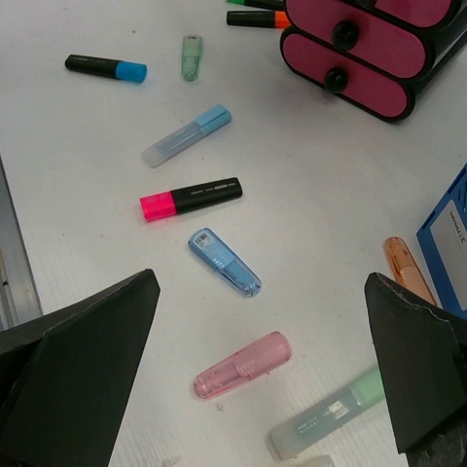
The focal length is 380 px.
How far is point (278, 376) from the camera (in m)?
0.326
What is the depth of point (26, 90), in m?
0.477
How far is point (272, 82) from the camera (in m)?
0.512
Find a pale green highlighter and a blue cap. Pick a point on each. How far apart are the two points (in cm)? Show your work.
Pale green highlighter: at (192, 57), depth ≈ 50.9 cm
Blue cap: at (132, 72), depth ≈ 48.6 cm
Gap in the image plane ≈ 7.7 cm
Depth gap = 50.9 - 48.6 = 2.3 cm
Distance = sqrt(gap in the image plane^2 + depth gap^2) = sqrt(7.7^2 + 2.3^2) = 8.0 cm
